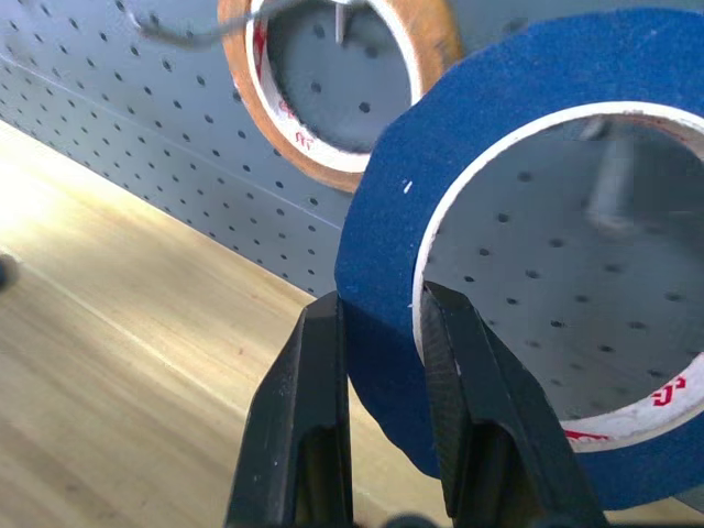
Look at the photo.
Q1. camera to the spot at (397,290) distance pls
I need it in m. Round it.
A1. 0.09 m

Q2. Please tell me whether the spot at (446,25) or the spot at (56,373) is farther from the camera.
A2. The spot at (56,373)

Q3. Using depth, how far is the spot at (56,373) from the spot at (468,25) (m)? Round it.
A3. 0.31 m

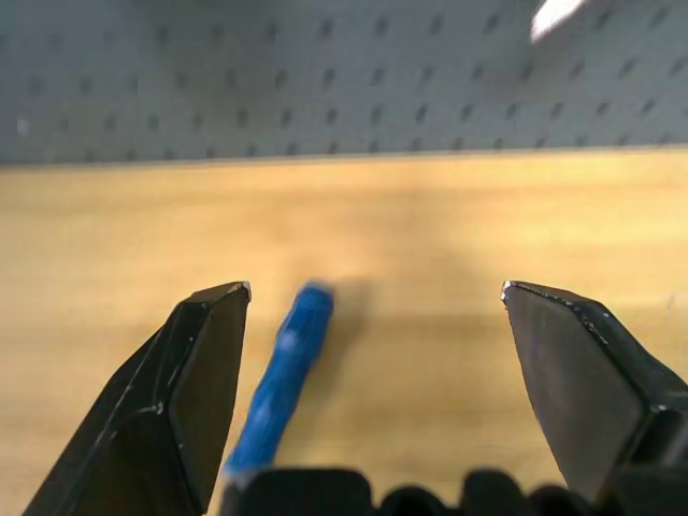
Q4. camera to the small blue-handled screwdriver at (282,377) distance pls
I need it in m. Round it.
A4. 0.18 m

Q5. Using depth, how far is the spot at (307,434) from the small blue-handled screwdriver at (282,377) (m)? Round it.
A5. 0.03 m

